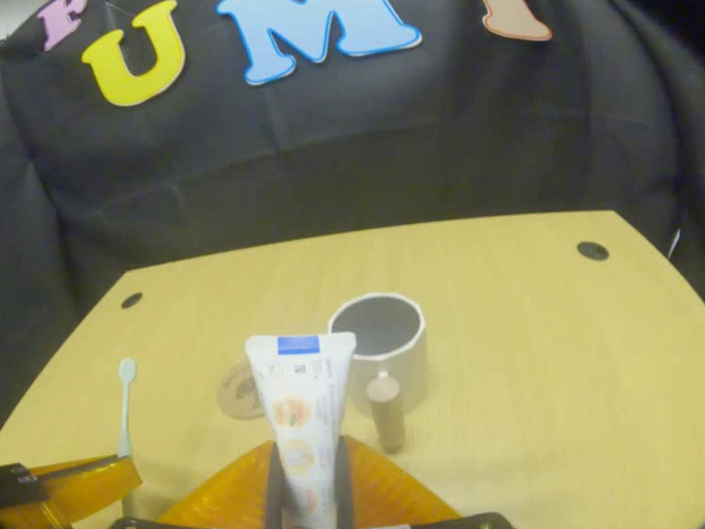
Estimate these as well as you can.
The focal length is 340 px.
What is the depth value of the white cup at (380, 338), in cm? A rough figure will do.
31

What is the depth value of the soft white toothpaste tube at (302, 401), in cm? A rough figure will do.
11

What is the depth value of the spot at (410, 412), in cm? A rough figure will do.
27

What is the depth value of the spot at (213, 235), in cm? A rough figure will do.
79

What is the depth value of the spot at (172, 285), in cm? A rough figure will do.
59

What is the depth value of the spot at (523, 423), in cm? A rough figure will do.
23

